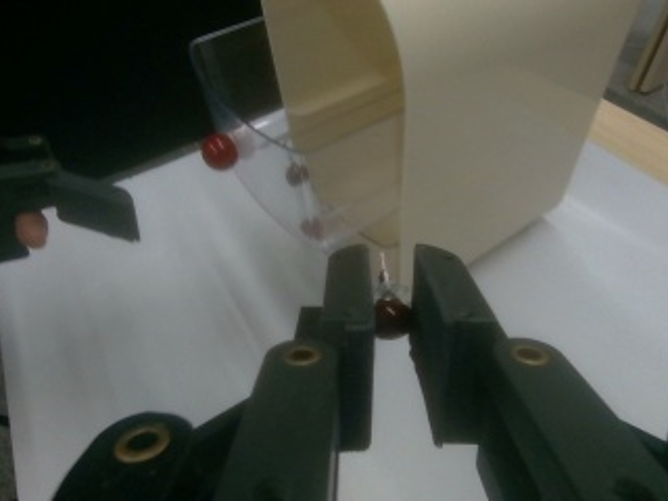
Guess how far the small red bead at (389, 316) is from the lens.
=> 94 millimeters
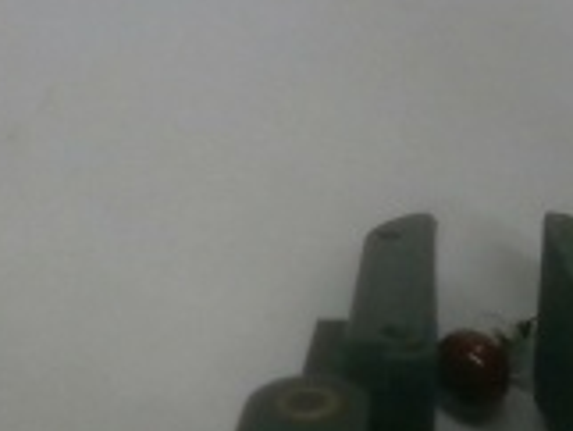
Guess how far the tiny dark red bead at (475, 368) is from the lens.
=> 96 millimeters
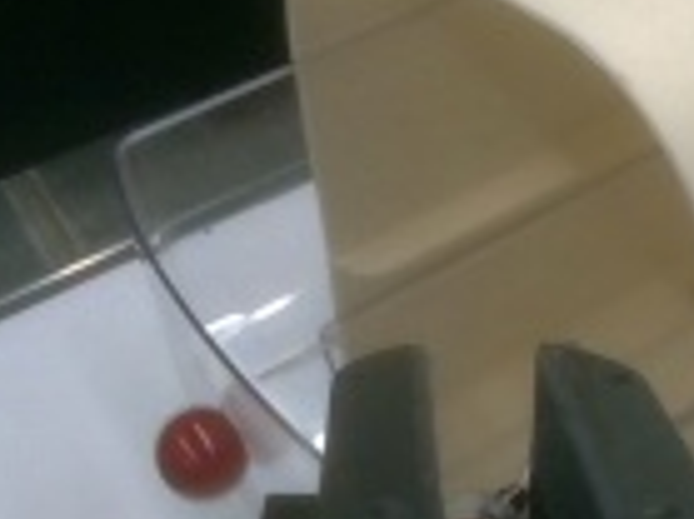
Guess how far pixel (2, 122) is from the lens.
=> 1339 millimeters
